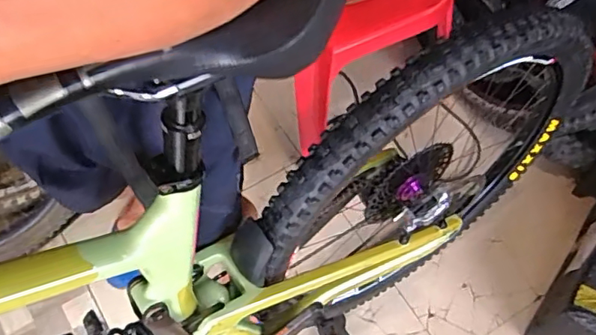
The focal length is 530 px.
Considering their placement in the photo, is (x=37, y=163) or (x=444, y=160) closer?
(x=37, y=163)

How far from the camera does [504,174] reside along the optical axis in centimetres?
107.8

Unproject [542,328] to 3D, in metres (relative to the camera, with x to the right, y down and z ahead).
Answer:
(0.495, 0.328, 1.042)

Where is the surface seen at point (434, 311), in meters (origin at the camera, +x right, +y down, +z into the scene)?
(0.304, 0.323, 1.154)

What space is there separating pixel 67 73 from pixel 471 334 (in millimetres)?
1030

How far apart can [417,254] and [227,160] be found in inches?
15.27

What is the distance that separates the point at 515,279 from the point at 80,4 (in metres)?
1.116

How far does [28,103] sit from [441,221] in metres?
0.651

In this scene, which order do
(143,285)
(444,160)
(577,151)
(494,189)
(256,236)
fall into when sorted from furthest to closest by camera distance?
1. (577,151)
2. (494,189)
3. (444,160)
4. (256,236)
5. (143,285)

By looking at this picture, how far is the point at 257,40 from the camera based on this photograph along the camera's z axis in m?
0.377

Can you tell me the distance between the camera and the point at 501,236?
1.232 metres

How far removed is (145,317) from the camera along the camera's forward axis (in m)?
0.612

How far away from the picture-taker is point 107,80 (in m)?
0.355

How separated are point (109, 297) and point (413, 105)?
34.08 inches

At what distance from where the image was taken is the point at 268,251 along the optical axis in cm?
67.4

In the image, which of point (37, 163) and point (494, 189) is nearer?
point (37, 163)

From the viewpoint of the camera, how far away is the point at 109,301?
1.173m

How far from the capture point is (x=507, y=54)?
25.62 inches

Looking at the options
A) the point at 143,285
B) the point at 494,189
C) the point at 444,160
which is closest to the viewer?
the point at 143,285

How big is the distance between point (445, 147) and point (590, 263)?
367mm

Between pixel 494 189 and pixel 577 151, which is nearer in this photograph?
pixel 494 189

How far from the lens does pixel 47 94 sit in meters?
0.342

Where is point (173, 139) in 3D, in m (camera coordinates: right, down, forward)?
(-0.103, -0.021, 0.452)
